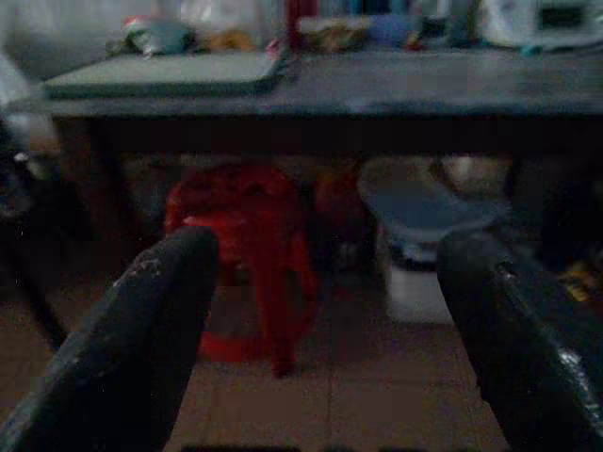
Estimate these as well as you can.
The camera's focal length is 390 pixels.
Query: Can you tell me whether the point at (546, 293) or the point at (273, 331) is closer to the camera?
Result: Of the point at (546, 293) and the point at (273, 331), nearest the camera position is the point at (546, 293).
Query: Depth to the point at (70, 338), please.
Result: The estimated depth of the point at (70, 338) from the camera is 2.4 inches.
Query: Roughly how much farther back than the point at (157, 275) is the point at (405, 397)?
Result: The camera's distance to the point at (405, 397) is greater than its distance to the point at (157, 275) by 31.4 inches.
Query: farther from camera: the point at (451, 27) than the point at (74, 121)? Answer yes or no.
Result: Yes.
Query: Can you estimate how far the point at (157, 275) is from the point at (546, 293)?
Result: The actual distance between the point at (546, 293) and the point at (157, 275) is close to 2.7 inches.
